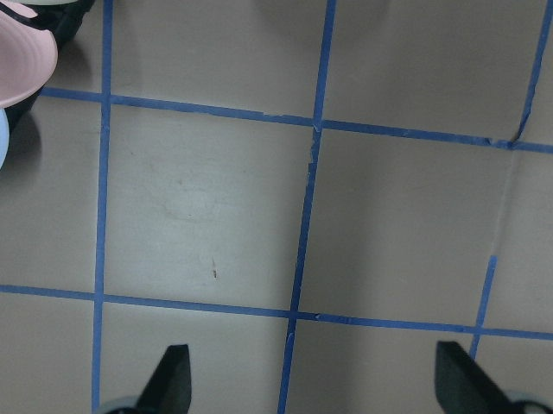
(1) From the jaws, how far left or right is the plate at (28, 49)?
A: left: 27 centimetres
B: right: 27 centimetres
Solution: A
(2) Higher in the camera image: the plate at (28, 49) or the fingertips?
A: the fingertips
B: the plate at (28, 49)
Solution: B
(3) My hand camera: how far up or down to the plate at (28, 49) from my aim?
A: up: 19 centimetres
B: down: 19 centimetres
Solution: A
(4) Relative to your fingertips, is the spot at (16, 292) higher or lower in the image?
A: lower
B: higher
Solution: B
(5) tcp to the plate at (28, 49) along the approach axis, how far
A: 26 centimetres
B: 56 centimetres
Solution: A
